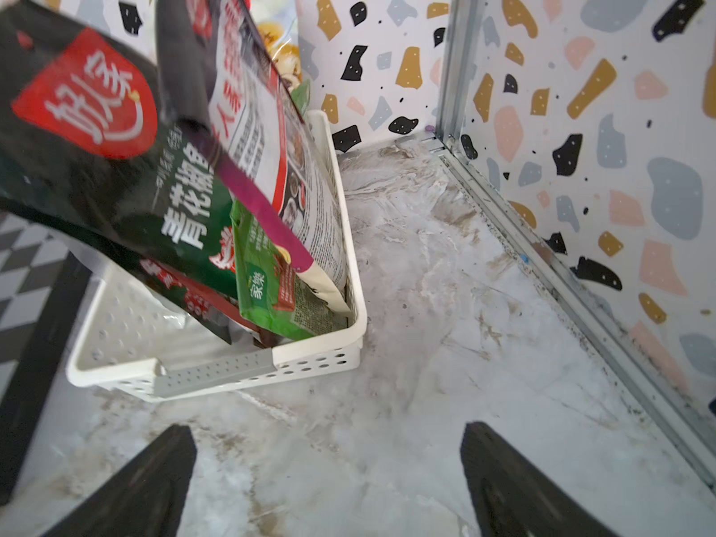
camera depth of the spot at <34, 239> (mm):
334
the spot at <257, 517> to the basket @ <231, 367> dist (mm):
107
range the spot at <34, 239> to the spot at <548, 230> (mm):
630
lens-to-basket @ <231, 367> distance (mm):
186
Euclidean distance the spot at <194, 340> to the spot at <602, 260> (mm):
417
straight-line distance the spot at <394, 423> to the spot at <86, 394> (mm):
285
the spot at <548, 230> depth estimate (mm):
384
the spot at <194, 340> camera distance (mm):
287
